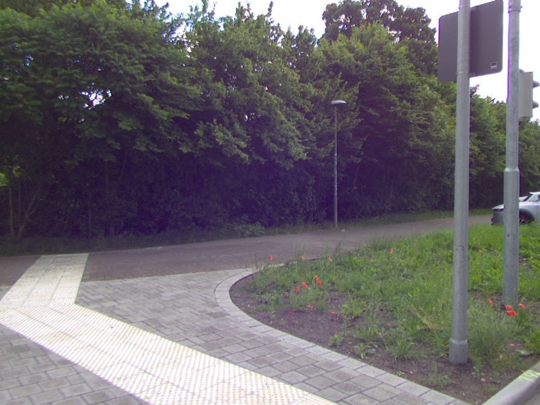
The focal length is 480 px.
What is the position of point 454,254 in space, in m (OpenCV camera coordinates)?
(3.71, 1.01, 9.72)

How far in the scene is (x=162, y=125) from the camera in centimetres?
1018

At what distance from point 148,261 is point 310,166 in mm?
9154

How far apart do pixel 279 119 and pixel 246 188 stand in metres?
3.33

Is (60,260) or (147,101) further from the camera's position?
(147,101)

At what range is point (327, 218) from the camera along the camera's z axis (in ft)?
64.6

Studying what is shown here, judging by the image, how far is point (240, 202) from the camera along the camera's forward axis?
46.4ft

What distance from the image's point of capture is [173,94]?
11.1 metres

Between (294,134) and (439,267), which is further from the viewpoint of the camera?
(294,134)

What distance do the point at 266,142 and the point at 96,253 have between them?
478cm

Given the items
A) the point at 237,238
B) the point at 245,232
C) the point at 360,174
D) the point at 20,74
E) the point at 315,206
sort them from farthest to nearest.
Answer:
the point at 360,174, the point at 315,206, the point at 245,232, the point at 237,238, the point at 20,74

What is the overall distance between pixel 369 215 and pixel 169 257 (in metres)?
13.9

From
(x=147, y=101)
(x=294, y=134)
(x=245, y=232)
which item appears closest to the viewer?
(x=147, y=101)

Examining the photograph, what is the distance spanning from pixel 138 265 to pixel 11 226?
5.34 m

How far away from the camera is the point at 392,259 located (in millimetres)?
8752

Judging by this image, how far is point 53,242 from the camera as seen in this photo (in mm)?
10679

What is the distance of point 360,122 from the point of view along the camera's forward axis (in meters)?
19.5

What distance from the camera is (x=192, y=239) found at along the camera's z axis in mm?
11446

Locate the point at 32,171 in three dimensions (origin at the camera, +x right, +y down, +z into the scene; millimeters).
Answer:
(-5597, -695, 11238)

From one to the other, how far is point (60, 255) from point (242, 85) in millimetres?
6864

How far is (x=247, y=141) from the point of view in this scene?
11.8m

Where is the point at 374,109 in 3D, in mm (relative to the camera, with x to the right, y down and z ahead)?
(3765, -3204, 17203)

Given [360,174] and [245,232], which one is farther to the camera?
[360,174]
